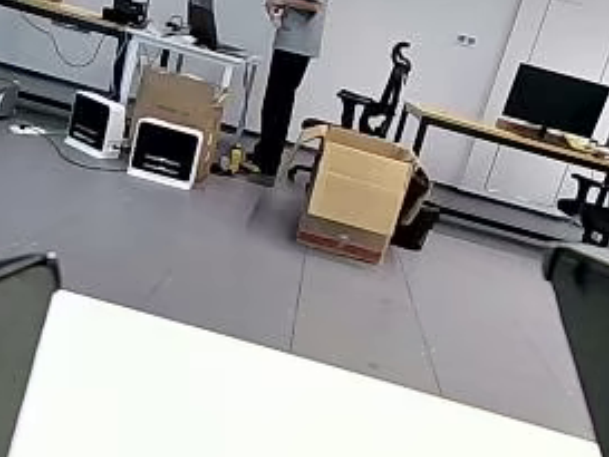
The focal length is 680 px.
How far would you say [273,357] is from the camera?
0.473 meters

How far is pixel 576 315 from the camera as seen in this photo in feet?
0.294

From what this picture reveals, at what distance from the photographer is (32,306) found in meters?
0.093

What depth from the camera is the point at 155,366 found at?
0.434 meters

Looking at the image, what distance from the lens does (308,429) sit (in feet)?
1.354

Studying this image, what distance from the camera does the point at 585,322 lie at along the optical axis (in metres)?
0.088

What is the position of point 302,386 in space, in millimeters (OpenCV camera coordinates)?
(-1, 104, 451)

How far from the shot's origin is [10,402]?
0.288 feet

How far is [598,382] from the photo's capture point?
0.278ft

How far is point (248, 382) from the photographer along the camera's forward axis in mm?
442
